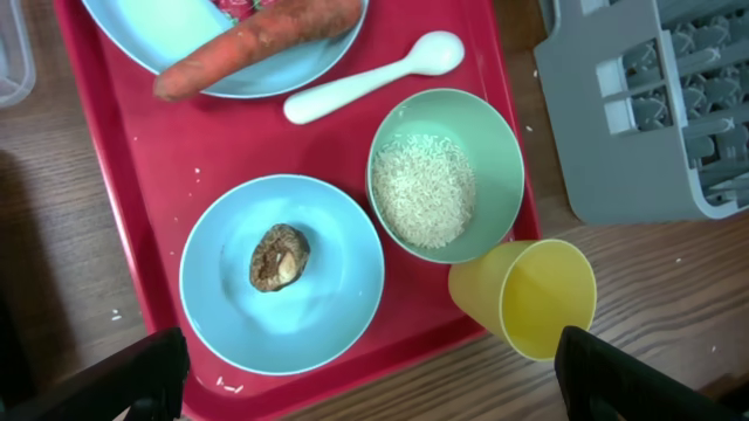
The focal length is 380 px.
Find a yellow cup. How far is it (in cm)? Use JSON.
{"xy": [523, 297], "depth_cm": 29.1}
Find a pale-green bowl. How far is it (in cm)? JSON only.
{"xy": [445, 176], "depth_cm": 29.8}
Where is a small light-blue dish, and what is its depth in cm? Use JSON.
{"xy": [334, 287], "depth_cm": 27.3}
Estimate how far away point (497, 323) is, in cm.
22.5
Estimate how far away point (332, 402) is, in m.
0.283
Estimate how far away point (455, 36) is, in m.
0.306
